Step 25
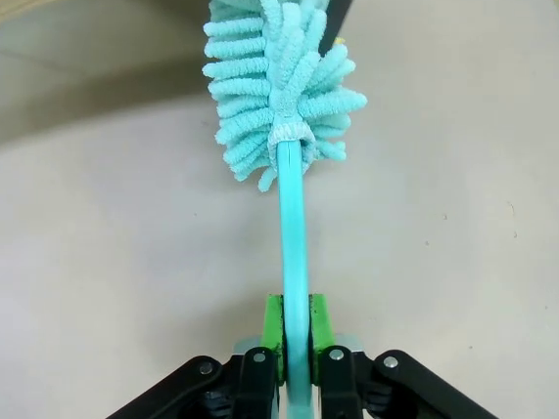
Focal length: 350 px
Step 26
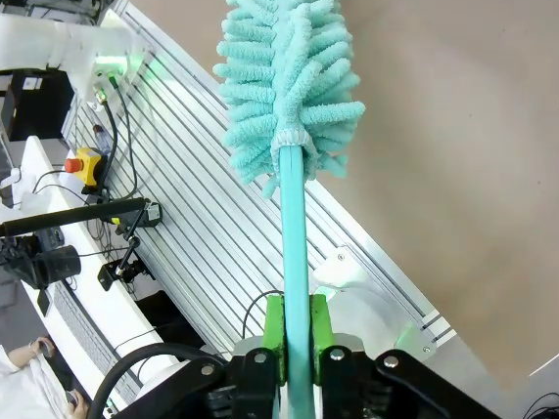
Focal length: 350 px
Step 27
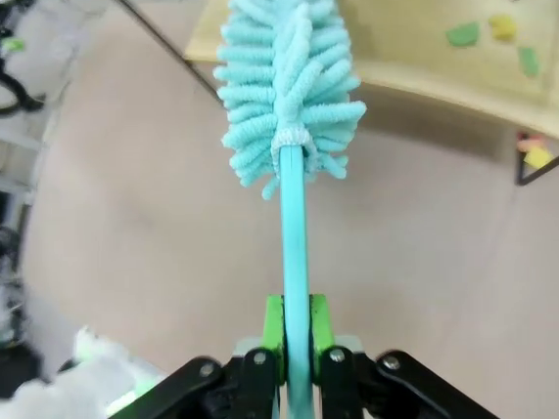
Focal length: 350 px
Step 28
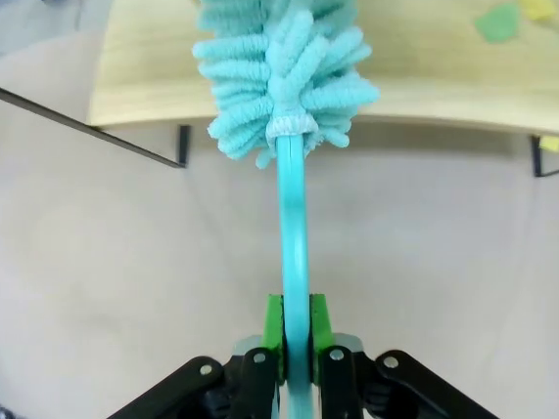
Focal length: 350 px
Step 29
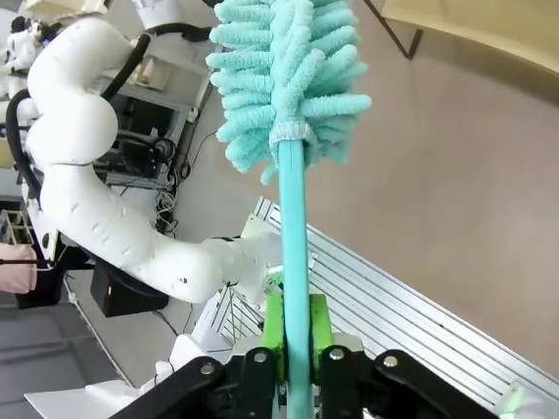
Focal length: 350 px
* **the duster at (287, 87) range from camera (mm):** 126
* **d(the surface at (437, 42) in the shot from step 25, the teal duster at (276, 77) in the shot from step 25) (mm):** 231
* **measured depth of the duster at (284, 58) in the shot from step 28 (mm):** 122
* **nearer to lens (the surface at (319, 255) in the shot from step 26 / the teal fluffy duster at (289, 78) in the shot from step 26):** teal fluffy duster at (289, 78) in the shot from step 26
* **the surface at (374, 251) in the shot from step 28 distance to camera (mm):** 341
